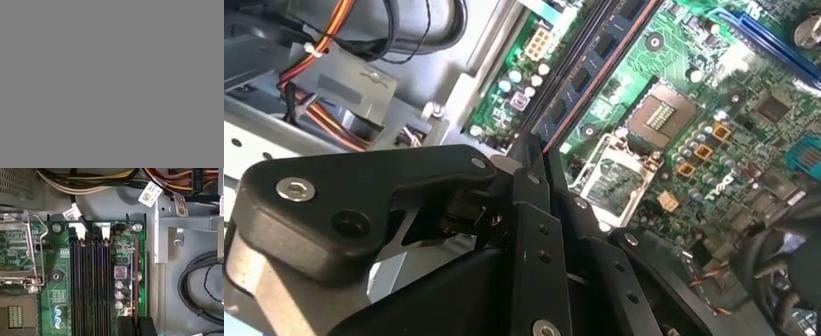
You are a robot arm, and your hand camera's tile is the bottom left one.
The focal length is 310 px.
How far back from the lens is the processor socket at pixel (15, 317)? A rough figure will do. Write numbers in words. -> twenty-eight centimetres
Let me know the depth of the spot at (102, 246). A rough figure will do. Write numbers in words. -> twenty-seven centimetres
I'm wondering how far the spot at (99, 254) is from the spot at (46, 171). A rough figure will do. Write numbers in words. -> eight centimetres
What's the distance to the spot at (180, 257) from the camera position? A rough figure will do. Write numbers in words. -> twenty-nine centimetres
How far is the spot at (77, 192) located from the processor socket at pixel (15, 317)? A rough figure will do. Write numbers in words. -> thirteen centimetres
Distance between the spot at (180, 257) and the spot at (150, 211) please
A rough figure will do. Write numbers in words. -> five centimetres
